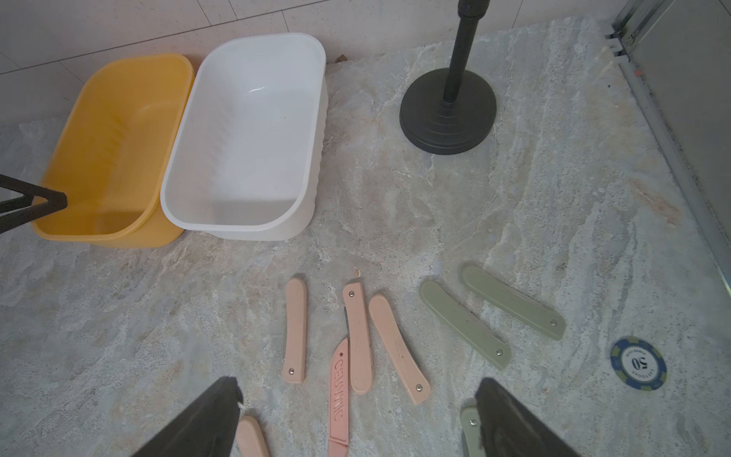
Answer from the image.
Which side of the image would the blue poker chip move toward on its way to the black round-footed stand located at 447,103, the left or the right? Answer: left
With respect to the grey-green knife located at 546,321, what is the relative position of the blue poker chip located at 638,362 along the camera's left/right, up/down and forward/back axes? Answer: right 0.071m, down 0.030m, back 0.014m
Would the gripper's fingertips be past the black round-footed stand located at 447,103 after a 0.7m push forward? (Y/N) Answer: Y
